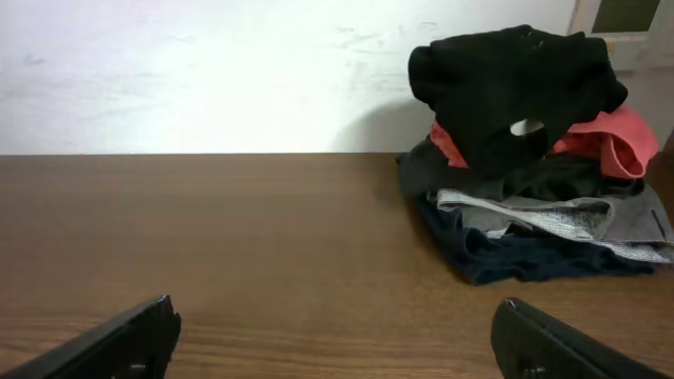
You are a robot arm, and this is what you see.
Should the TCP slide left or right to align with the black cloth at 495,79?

Right.

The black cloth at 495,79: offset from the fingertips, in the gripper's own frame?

15.4 centimeters right, 3.1 centimeters up, 27.1 centimeters forward.

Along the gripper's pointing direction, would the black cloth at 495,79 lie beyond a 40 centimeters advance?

No.

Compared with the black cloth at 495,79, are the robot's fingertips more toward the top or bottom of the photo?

Bottom.

